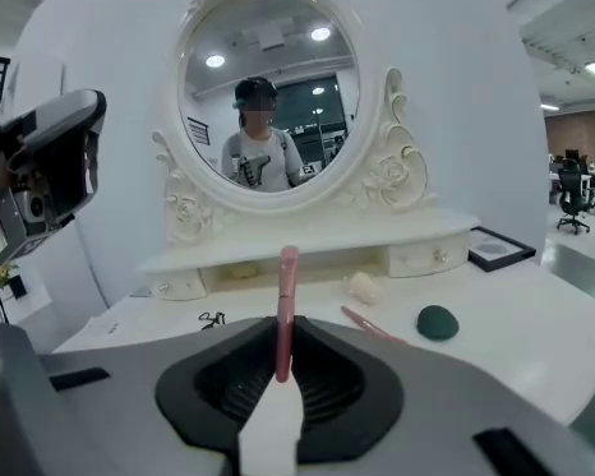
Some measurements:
Input: Distance from camera: which is greater, the thin pink brush at (365, 323) or the pale pink sponge at (363, 286)?
Output: pale pink sponge
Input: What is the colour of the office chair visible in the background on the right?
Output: The office chair is black.
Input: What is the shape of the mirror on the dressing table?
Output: Rounded oval
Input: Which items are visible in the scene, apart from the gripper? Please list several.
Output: Mirror, small drawers, slender sticks, picture frame, office chair
